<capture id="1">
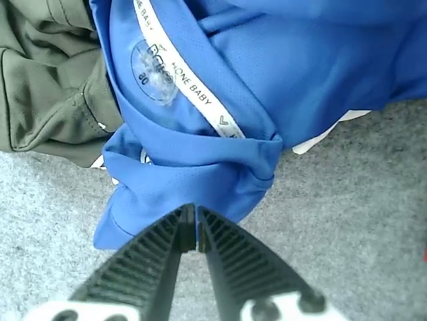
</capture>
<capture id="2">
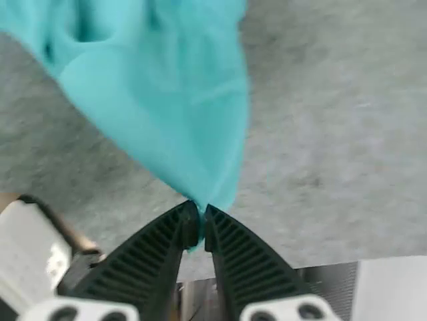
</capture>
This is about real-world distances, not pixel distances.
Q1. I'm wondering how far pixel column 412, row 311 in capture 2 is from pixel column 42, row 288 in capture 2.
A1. Around 76.7 cm.

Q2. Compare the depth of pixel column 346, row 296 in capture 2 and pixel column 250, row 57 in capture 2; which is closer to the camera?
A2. Pixel column 250, row 57 in capture 2 is in front.

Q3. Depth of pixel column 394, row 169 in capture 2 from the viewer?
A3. Somewhere near 35.7 cm.

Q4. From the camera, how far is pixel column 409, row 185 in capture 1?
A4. I'd estimate 20.2 cm.

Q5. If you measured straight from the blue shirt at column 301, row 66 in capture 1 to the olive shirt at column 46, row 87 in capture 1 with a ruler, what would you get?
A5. Estimated: 15.1 cm.

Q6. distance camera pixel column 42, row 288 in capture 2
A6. Pixel column 42, row 288 in capture 2 sits about 20.8 cm away.

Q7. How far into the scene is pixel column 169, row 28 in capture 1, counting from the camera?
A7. About 14.5 cm.

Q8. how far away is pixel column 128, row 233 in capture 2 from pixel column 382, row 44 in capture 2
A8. Around 31.0 cm, point to point.

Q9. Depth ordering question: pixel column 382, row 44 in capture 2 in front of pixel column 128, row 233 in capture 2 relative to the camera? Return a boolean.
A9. False

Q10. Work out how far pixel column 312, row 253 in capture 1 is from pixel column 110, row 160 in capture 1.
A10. About 15.6 cm, straight-line.

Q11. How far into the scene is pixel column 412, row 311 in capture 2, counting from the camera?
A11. 67.3 cm or so.

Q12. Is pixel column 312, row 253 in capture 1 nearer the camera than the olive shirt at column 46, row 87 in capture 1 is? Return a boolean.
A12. False

